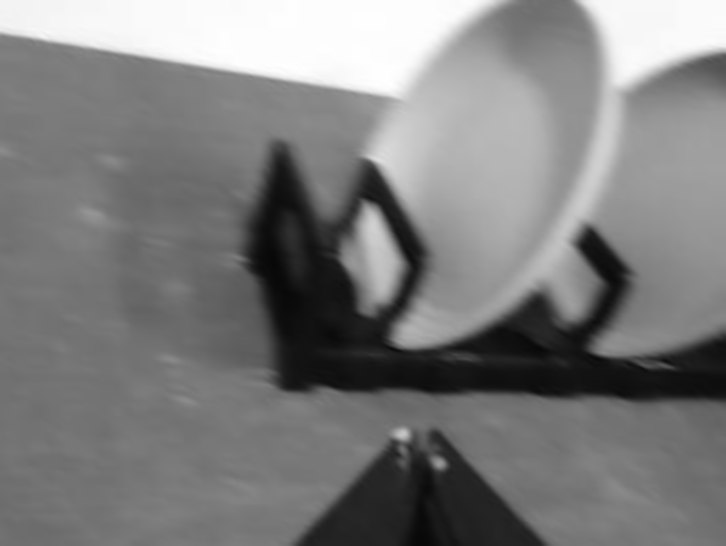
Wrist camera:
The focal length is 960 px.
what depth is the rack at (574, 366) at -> I'd estimate 52.1 cm.
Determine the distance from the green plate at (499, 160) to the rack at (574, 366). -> Roughly 12.0 cm in a straight line.
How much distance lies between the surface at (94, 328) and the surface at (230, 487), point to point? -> 12.1 cm
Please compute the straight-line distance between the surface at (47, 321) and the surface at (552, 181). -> They're about 25.3 cm apart.
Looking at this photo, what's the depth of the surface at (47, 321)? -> Roughly 47.4 cm from the viewpoint.
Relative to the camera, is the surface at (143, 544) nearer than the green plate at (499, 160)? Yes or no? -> yes
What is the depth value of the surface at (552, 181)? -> Around 46.7 cm.
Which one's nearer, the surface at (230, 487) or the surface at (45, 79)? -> I'd say the surface at (230, 487).
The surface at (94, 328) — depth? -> I'd estimate 48.0 cm.
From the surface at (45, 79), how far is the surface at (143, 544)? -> It's about 44.4 cm.
